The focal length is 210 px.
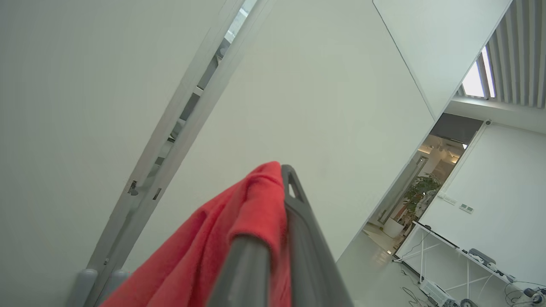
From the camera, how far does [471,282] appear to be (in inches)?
95.19

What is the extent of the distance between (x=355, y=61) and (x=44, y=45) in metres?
0.724

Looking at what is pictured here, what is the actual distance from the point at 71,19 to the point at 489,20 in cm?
145.5

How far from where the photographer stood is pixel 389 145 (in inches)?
35.94

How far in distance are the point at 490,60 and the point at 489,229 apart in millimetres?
2039

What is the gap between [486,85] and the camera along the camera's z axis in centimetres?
247.3

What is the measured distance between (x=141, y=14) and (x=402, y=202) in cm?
457.5

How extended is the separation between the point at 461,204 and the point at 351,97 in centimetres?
335.4

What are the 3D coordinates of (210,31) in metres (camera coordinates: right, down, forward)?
(-0.132, -0.260, 0.441)

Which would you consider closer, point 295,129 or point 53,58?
point 53,58

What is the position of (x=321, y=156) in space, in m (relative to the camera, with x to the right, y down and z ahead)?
(0.175, 0.014, 0.738)

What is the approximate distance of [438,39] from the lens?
0.739 metres

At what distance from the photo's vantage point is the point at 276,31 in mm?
499

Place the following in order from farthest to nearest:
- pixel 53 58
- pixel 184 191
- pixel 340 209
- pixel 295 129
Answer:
pixel 340 209 > pixel 295 129 > pixel 184 191 > pixel 53 58

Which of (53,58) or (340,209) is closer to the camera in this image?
(53,58)

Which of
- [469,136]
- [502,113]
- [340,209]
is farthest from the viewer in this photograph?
[469,136]

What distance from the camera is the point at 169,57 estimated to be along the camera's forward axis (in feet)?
1.400

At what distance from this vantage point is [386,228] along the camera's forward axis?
153.51 inches

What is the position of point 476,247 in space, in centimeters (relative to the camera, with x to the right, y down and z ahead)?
(260.3, 120.5, 253.3)

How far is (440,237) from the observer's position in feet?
9.414

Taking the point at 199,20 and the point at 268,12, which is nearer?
the point at 199,20

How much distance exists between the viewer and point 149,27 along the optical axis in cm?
39.0

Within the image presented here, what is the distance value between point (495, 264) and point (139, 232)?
365.3 cm
